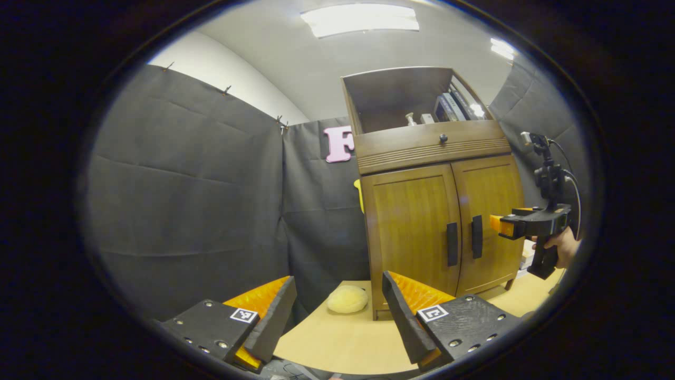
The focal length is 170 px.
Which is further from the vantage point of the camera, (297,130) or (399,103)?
(297,130)

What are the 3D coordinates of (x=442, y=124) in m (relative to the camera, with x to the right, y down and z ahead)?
(0.347, -0.251, 0.435)

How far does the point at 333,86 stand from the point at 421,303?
8.554ft

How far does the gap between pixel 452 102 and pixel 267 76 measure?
2.440 m

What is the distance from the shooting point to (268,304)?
8.9 centimetres

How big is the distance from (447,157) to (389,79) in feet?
2.130

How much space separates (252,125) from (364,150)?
1.218 meters

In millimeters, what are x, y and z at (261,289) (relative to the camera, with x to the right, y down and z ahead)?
(-62, 92, 108)

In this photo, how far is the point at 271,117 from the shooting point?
153.2 centimetres

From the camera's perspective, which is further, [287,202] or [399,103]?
[287,202]

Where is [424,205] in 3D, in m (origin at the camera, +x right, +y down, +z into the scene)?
(0.250, 0.042, 0.437)

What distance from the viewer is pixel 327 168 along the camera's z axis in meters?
1.279

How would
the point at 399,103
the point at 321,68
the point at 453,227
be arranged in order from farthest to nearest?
1. the point at 321,68
2. the point at 399,103
3. the point at 453,227

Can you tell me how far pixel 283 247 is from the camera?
3.744 ft

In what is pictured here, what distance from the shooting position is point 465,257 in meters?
0.405

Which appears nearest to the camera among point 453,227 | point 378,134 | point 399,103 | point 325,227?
point 453,227

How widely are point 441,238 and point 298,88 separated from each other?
2667mm

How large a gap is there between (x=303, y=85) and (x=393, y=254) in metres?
2.586

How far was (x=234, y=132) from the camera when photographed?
3.439 feet

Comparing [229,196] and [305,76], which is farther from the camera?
[305,76]

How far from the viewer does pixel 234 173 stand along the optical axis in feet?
3.231

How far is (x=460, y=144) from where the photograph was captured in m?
0.401

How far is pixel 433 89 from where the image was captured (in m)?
0.671
